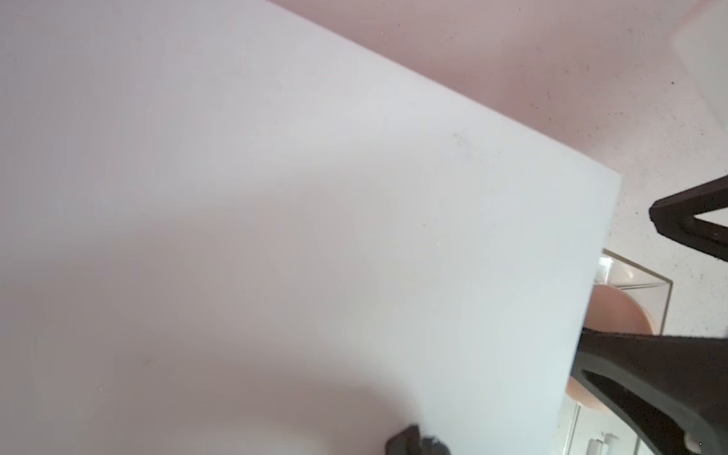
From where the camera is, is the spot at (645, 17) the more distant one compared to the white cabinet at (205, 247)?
yes
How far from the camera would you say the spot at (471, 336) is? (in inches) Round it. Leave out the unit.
4
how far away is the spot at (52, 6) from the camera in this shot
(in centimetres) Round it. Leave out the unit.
11
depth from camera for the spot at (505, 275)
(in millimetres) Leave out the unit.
107
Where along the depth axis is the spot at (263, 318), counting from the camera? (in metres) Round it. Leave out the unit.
0.10
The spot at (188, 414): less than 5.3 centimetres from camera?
no
